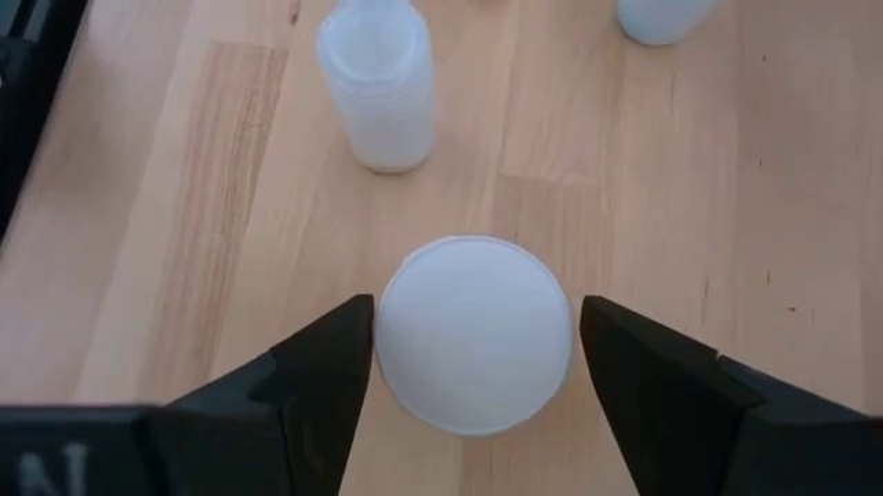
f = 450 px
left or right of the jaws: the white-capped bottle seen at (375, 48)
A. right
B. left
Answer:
B
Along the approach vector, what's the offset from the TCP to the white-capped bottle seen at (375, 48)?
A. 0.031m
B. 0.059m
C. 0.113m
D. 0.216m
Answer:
A
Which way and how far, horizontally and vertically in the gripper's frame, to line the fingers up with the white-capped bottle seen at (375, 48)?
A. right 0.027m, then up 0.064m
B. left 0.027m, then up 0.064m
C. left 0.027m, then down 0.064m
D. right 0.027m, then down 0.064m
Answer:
B
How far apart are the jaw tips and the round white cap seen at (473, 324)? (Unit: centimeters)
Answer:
1.1cm
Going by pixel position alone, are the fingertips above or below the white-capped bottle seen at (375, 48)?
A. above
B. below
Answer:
B
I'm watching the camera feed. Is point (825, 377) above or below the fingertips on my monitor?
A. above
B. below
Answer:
B
